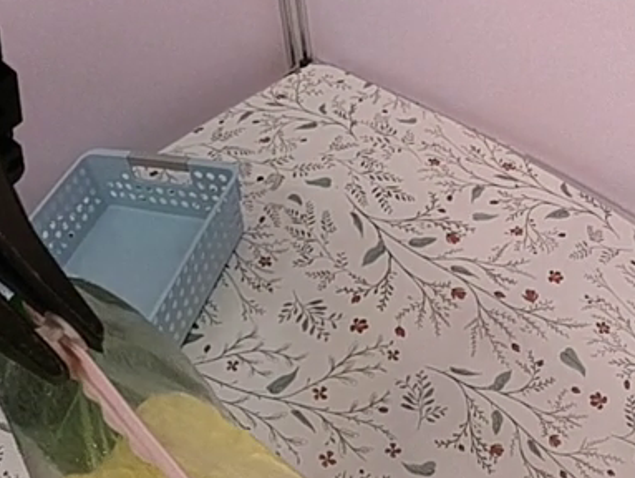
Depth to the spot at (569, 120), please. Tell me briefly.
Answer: From the viewpoint of this photo, the spot at (569, 120) is 62.5 cm away.
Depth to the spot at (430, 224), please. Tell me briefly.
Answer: From the viewpoint of this photo, the spot at (430, 224) is 61.2 cm away.
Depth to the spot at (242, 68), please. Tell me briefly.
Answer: From the viewpoint of this photo, the spot at (242, 68) is 86.6 cm away.
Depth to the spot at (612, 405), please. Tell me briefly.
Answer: From the viewpoint of this photo, the spot at (612, 405) is 44.7 cm away.
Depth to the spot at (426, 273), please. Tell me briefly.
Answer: From the viewpoint of this photo, the spot at (426, 273) is 56.6 cm away.
